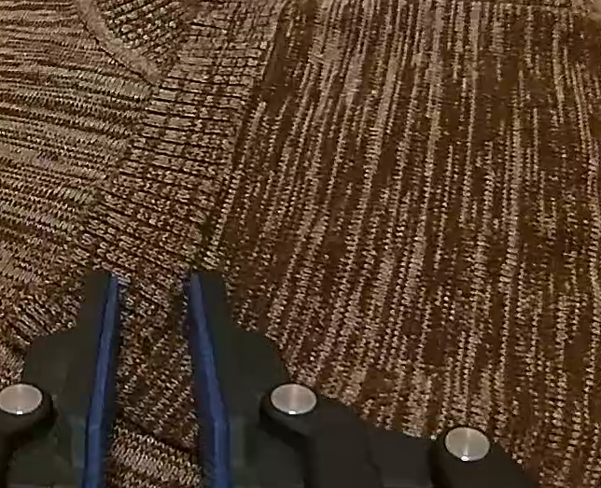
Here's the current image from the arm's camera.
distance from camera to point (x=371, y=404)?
The depth is 10.4cm.
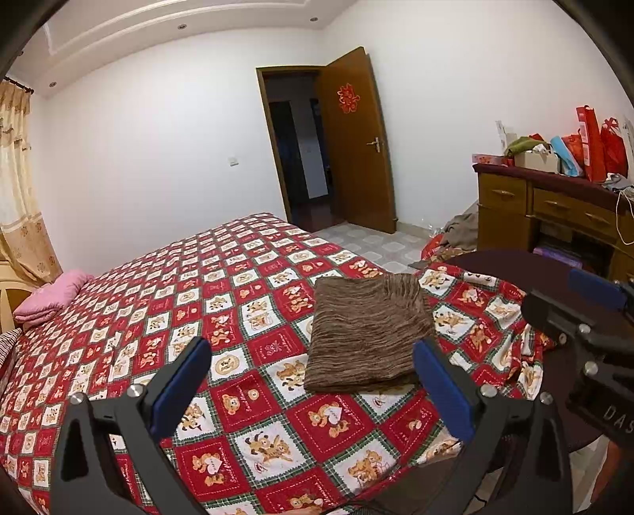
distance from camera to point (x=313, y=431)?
The depth is 24.6cm.
